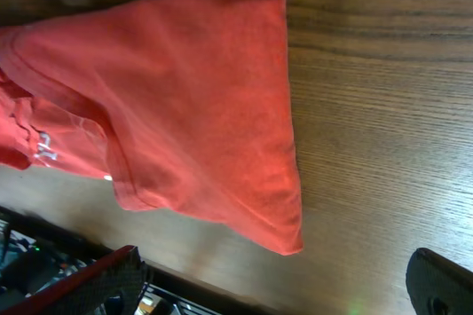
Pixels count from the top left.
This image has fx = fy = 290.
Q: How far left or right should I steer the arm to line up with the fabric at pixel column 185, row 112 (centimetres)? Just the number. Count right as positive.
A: -6.1
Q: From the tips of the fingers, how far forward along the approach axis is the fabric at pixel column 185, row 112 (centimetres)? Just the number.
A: 11.8
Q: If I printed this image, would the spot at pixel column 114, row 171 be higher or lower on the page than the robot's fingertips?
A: higher
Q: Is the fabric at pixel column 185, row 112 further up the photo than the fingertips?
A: yes
